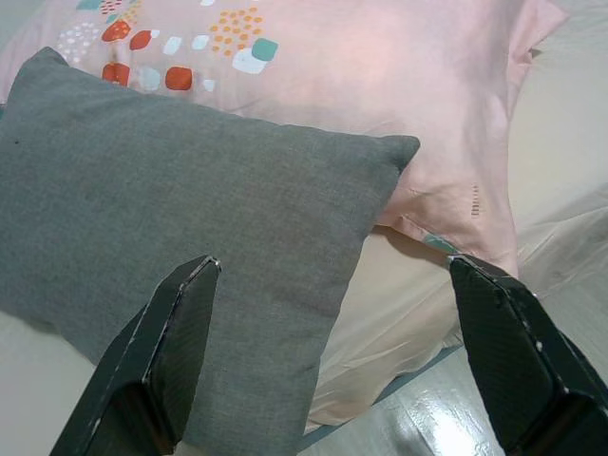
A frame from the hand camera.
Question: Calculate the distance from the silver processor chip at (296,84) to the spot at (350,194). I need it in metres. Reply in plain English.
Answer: I can't spot any silver processor chip.

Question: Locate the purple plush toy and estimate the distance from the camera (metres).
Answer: I don't see the purple plush toy anywhere in the frame.

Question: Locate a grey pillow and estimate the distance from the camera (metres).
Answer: (190,199), 0.262 m

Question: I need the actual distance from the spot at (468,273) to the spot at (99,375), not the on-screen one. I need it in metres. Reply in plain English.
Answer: The segment joining the spot at (468,273) and the spot at (99,375) has a length of 0.087 m.

